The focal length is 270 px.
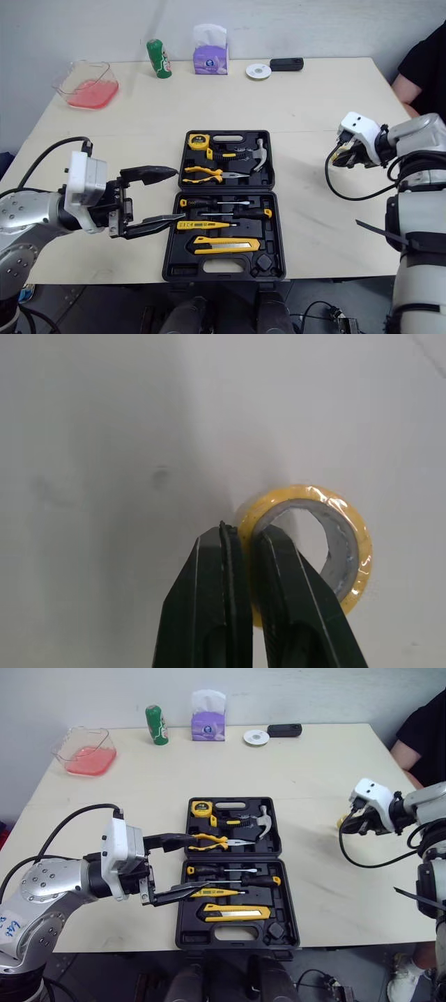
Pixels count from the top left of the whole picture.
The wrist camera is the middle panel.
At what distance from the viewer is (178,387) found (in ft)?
0.395

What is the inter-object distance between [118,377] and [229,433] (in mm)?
54

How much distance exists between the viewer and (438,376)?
138 millimetres

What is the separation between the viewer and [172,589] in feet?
0.213

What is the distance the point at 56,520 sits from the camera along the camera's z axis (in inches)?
4.38

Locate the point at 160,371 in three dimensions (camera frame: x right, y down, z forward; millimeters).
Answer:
(-27, -58, 120)

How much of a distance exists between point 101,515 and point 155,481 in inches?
1.03

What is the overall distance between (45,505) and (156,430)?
2.17 inches

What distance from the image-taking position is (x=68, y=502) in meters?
0.112

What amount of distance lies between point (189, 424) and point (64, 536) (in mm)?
70

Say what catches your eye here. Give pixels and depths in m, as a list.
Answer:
- yellow tape roll [349,519]: 0.091 m

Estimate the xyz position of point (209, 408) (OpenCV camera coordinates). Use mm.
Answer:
(-5, -42, 121)

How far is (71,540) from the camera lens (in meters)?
0.111

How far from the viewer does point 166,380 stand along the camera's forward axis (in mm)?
120

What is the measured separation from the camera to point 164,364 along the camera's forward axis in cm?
12.0

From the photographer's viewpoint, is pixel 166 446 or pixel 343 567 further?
pixel 166 446

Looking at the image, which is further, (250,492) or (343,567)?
(250,492)
